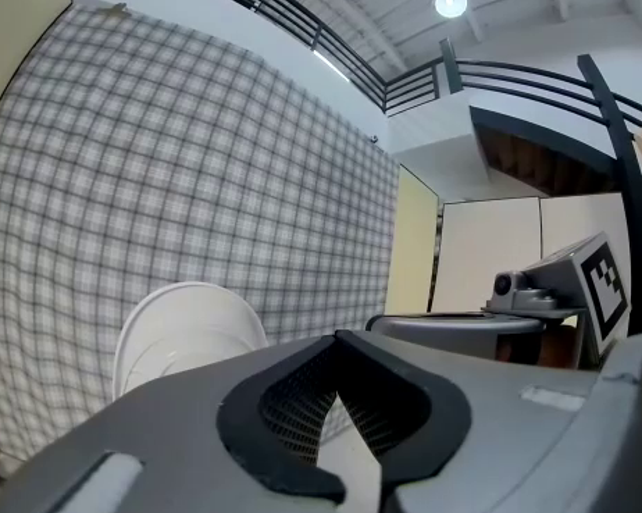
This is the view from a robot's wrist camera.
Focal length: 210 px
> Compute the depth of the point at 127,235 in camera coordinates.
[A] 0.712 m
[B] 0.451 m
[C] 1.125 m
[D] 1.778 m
[B] 0.451 m
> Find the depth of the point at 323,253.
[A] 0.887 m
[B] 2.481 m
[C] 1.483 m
[A] 0.887 m
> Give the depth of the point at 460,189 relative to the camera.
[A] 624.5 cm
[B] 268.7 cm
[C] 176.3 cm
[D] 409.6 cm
[B] 268.7 cm
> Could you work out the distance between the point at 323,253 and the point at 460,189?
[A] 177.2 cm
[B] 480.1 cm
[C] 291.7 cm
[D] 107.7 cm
[C] 291.7 cm
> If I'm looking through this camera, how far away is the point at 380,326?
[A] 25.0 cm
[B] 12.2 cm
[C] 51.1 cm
[B] 12.2 cm
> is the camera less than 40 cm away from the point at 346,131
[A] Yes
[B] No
[B] No
